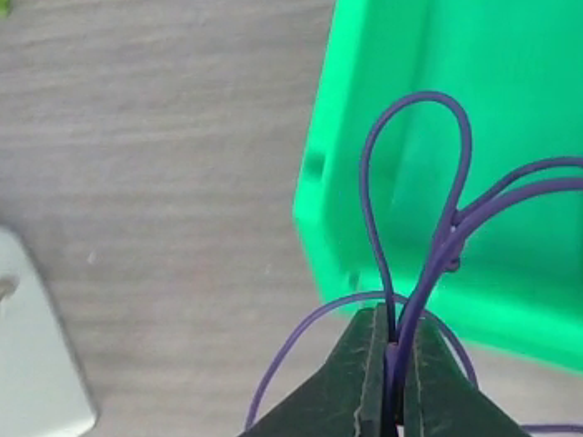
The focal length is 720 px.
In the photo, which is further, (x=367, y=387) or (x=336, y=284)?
(x=336, y=284)

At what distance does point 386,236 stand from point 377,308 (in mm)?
150

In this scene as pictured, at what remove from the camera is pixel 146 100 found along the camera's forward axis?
0.334m

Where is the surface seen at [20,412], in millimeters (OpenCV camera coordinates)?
(-112, 82, 321)

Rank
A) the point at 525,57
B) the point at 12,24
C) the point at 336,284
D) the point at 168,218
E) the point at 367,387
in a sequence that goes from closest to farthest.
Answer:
the point at 367,387 < the point at 336,284 < the point at 525,57 < the point at 168,218 < the point at 12,24

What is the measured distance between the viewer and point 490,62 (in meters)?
0.275

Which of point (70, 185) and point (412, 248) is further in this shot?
point (70, 185)

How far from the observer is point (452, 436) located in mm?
79

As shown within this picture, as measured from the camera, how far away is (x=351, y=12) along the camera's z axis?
214mm

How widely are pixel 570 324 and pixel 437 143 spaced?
0.092 meters

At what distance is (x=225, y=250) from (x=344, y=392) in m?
0.231

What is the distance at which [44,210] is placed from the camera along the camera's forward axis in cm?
35.8

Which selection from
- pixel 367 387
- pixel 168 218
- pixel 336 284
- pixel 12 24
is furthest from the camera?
pixel 12 24

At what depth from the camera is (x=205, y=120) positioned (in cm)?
32.4

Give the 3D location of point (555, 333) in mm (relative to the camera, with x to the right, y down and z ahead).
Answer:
(89, 39, 230)

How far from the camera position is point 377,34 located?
8.95 inches

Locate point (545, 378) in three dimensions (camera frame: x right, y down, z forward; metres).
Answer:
(0.103, 0.064, 0.276)

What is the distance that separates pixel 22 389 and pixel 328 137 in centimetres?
19.2

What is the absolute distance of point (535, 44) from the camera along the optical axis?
268 millimetres

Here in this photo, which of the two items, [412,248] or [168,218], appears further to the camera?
[168,218]

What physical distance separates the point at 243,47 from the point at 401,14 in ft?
0.298

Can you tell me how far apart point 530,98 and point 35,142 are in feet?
0.743

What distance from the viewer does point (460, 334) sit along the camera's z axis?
250mm
